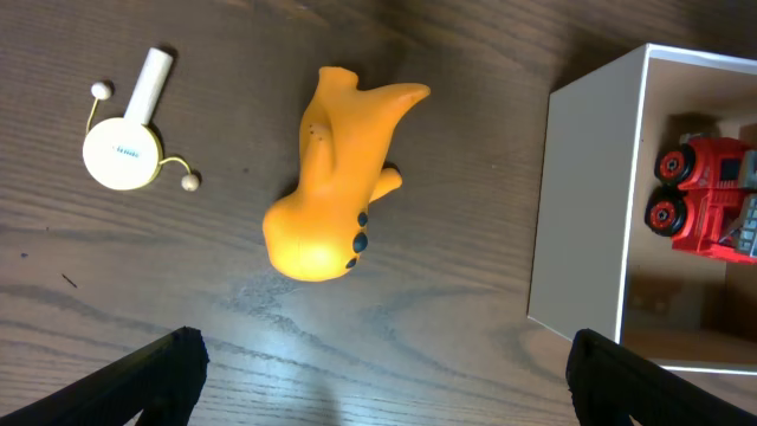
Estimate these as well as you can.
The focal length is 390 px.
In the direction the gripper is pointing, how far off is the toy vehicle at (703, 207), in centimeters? 19.2 cm
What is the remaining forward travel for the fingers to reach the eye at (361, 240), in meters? 0.140 m
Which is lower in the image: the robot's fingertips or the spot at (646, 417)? the spot at (646, 417)
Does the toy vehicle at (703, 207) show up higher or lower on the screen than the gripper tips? higher
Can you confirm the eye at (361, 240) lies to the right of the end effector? nope
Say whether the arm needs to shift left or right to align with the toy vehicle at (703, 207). right
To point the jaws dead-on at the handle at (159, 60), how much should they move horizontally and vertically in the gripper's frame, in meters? 0.155 m left and 0.051 m up
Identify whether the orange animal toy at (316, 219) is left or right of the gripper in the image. left
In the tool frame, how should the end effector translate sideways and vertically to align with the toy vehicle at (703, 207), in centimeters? 24.6 cm right and 5.1 cm down
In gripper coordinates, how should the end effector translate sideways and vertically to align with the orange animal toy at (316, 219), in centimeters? 3.9 cm left and 3.4 cm down
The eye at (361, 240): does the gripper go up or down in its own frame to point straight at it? down
